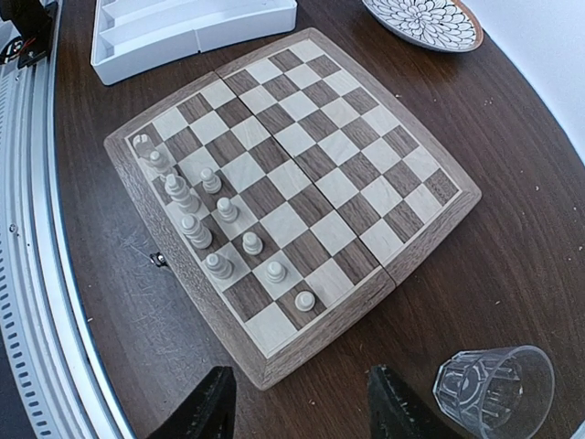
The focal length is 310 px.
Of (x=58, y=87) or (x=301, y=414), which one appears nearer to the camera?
(x=301, y=414)

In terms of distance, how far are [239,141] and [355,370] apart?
0.767 feet

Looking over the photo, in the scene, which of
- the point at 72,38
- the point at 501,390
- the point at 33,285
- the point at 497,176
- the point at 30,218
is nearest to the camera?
the point at 501,390

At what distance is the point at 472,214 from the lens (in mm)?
304

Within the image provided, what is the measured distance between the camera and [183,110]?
290mm

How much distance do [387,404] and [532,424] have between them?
217 mm

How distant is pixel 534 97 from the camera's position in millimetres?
383

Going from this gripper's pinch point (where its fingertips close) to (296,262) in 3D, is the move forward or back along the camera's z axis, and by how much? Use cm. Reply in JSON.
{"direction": "forward", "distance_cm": 15.8}

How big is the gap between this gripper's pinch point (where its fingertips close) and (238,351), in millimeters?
150

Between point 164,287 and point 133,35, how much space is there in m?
0.352

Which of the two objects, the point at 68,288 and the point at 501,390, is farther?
the point at 68,288

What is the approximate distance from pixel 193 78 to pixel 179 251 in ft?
0.713

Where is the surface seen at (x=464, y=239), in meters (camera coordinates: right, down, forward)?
(0.176, 0.023, 0.294)

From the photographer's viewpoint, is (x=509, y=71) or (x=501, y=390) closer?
(x=501, y=390)

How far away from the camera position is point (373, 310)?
0.266 m

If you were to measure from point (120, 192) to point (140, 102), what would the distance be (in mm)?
116

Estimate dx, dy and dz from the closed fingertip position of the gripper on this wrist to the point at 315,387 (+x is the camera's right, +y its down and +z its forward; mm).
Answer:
(14, 93, 150)

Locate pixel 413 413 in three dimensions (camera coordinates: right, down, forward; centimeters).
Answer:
(2.9, 4.8, 6.2)

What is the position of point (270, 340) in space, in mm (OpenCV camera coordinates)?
(-21, 96, 229)

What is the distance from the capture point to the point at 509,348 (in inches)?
7.25

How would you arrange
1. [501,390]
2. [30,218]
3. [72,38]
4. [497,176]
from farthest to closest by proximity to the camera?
[72,38] > [497,176] > [30,218] > [501,390]

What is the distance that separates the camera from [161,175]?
0.266 m

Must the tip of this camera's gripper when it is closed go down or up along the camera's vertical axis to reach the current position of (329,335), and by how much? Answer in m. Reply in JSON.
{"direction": "down", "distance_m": 0.039}

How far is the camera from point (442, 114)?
13.56 inches

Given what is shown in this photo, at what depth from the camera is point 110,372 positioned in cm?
22.8

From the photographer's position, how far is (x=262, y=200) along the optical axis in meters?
0.265

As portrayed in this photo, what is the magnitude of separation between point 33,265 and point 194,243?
0.204 m
